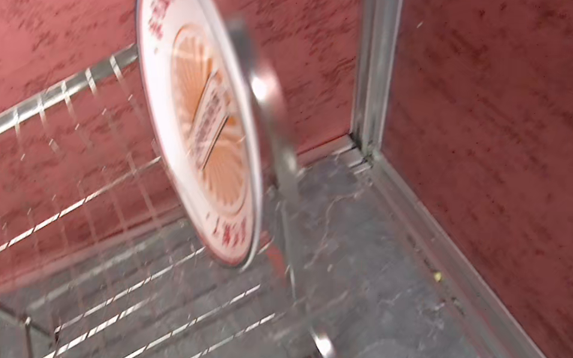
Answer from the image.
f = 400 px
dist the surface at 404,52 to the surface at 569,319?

Approx. 0.312 meters

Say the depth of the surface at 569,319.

Approx. 0.488 meters

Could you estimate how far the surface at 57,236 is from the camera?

Approx. 0.560 meters

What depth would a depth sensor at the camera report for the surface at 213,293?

Approx. 0.549 meters

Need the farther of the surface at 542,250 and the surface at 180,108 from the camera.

The surface at 542,250

